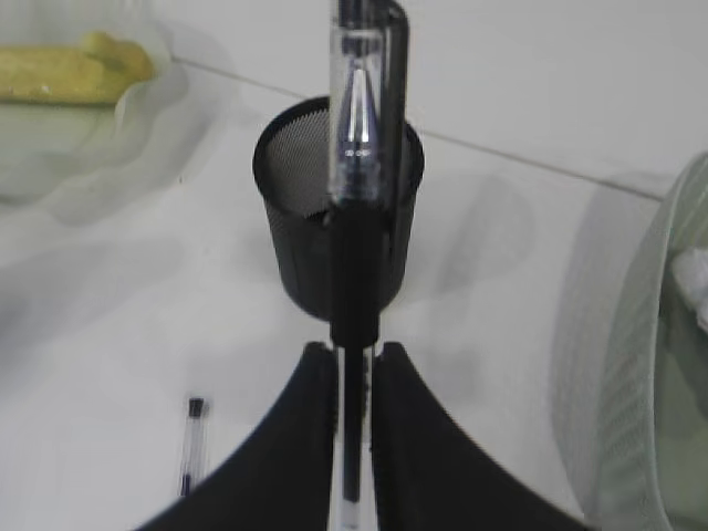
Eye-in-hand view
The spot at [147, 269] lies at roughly 0.35 meters from the camera.
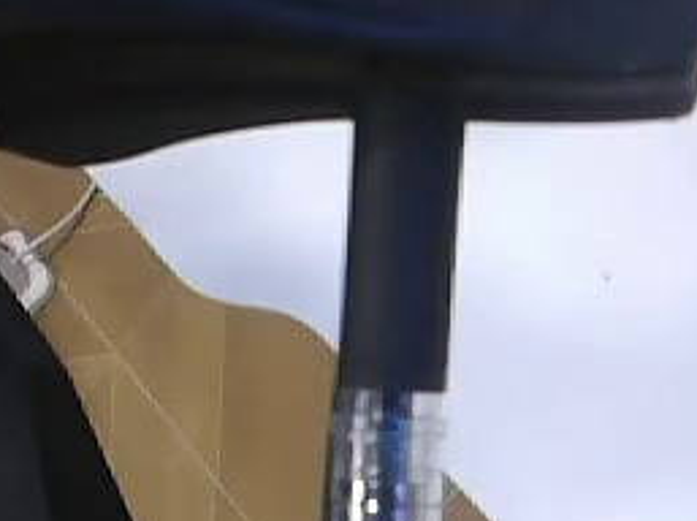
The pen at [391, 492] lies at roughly 0.10 meters from the camera.
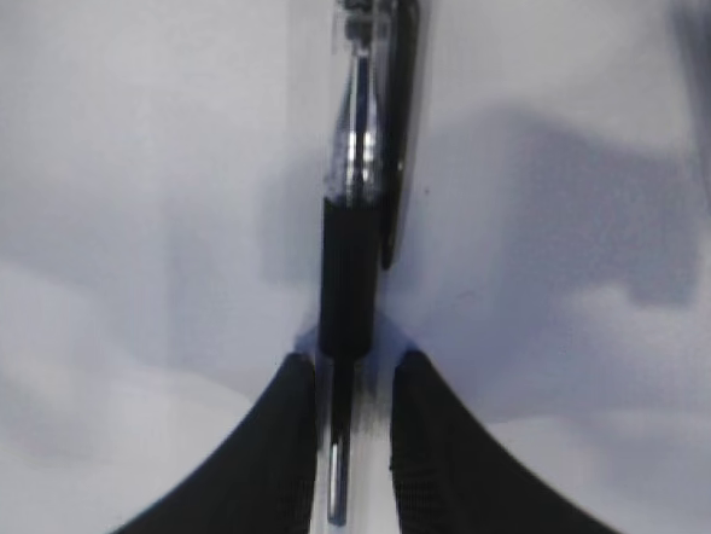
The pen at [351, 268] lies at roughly 0.10 meters from the camera.
